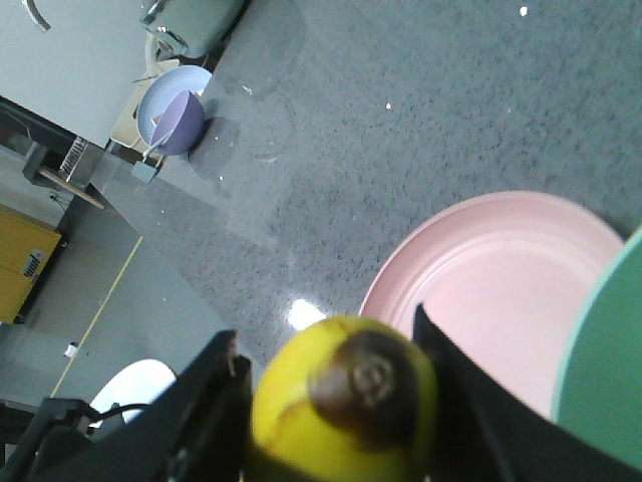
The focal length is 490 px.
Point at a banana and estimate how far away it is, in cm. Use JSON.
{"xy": [344, 404], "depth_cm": 8.0}
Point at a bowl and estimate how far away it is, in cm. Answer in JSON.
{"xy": [182, 121], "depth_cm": 91.8}
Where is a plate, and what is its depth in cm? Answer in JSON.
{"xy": [505, 266], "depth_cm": 32.7}
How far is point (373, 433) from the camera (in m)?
0.079
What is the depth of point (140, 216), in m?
1.011
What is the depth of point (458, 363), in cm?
9.3
